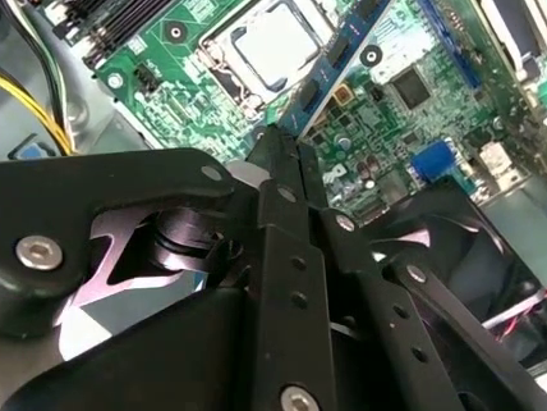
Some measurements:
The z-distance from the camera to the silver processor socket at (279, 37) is 10.4 inches.
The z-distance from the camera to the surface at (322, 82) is 6.7 inches.
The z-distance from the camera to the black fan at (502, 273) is 7.7 inches.
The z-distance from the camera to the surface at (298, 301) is 3.4 inches.
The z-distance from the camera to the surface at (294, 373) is 2.7 inches.
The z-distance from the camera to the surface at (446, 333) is 4.3 inches.
